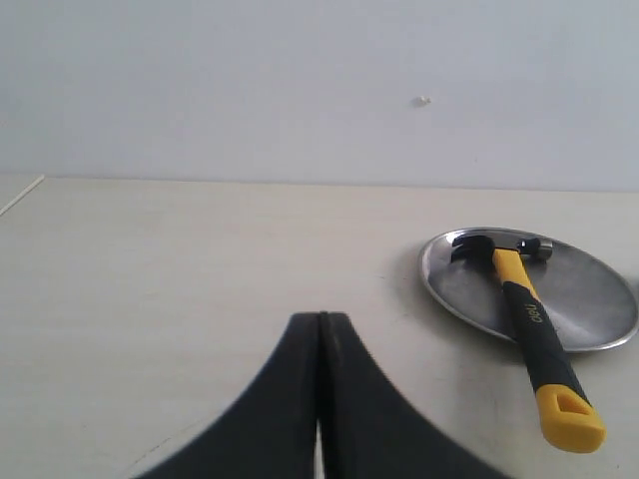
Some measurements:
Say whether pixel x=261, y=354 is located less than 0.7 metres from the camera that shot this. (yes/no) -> Yes.
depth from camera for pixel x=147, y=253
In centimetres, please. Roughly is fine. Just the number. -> 52
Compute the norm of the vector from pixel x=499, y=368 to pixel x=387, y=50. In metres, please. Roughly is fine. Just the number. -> 0.39
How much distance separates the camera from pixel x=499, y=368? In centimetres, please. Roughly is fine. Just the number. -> 39
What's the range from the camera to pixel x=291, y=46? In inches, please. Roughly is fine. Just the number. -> 24
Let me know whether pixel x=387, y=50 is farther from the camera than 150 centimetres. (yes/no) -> No.
